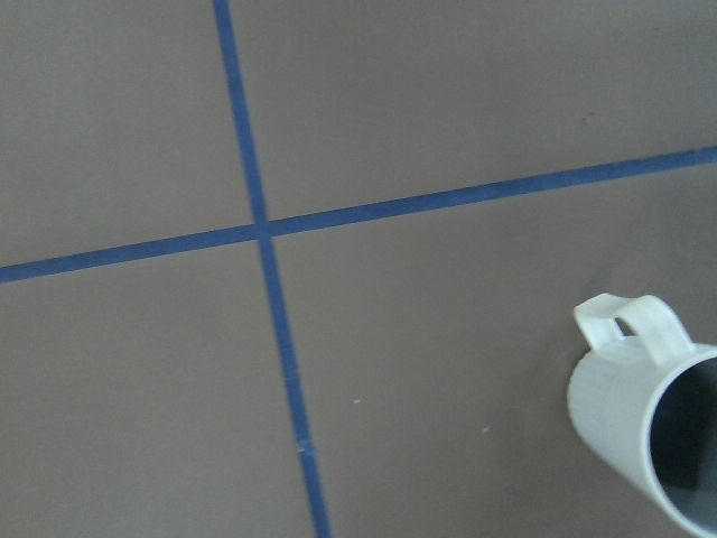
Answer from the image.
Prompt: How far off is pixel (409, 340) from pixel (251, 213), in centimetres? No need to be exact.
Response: roughly 12 cm

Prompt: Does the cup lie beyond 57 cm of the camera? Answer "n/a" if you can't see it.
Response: no

